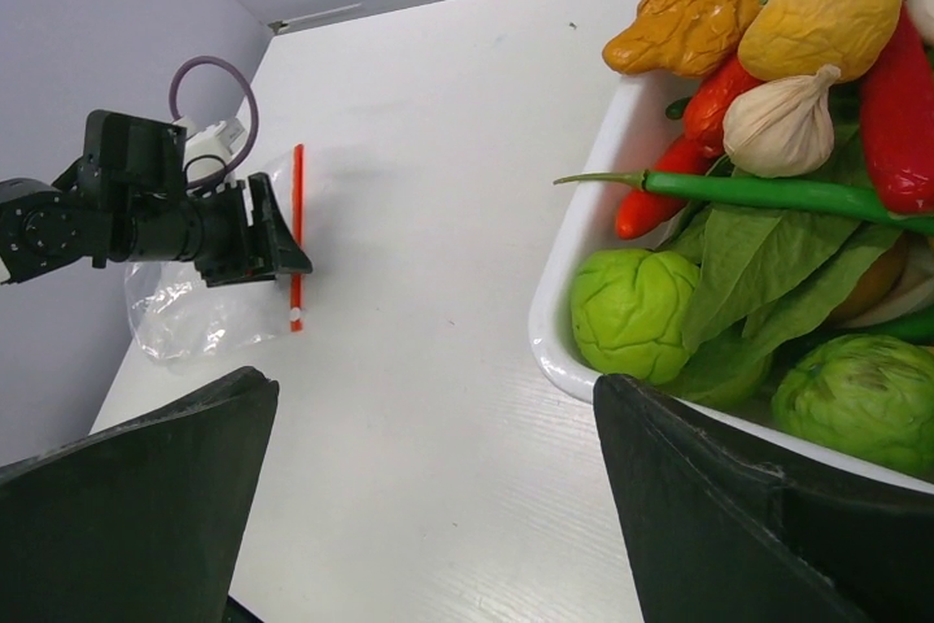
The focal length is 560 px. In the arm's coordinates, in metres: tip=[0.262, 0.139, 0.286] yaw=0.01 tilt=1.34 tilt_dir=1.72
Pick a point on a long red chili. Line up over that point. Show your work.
Long red chili: at (902, 116)
Where the gripper would land: (658, 489)
Offset right in the image: about 0.151 m
Offset up in the image: about 0.128 m
Image right, in the arm's axes = (cos(yaw), sin(yaw)) = (cos(0.01), sin(0.01)) = (1.000, 0.010)
Image up, in the arm's axes = (-sin(yaw), cos(yaw)) = (-0.010, 1.000)
Move = offset right * image right + offset up * image up = 0.151 * (1.000, 0.010) + 0.128 * (-0.010, 1.000) = (0.150, 0.130) m
Target = tip + move = (0.262, 0.139) + (0.150, 0.130) = (0.412, 0.269) m
Length of the move = sqrt(0.150^2 + 0.130^2) = 0.198 m
Lined up before the move (within 0.02 m)? 0.198 >= 0.02, so no
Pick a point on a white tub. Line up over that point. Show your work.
White tub: at (638, 133)
Where the gripper would land: (658, 489)
Offset right in the image: about 0.044 m, ignoring height (the point only appears left of the landing spot because of the viewpoint)
Offset up in the image: about 0.180 m
Image right, in the arm's axes = (cos(yaw), sin(yaw)) = (cos(0.01), sin(0.01)) = (1.000, 0.010)
Image up, in the arm's axes = (-sin(yaw), cos(yaw)) = (-0.010, 1.000)
Move = offset right * image right + offset up * image up = 0.044 * (1.000, 0.010) + 0.180 * (-0.010, 1.000) = (0.042, 0.180) m
Target = tip + move = (0.262, 0.139) + (0.042, 0.180) = (0.304, 0.319) m
Length of the move = sqrt(0.042^2 + 0.180^2) = 0.185 m
Lined up before the move (within 0.02 m)? 0.185 >= 0.02, so no
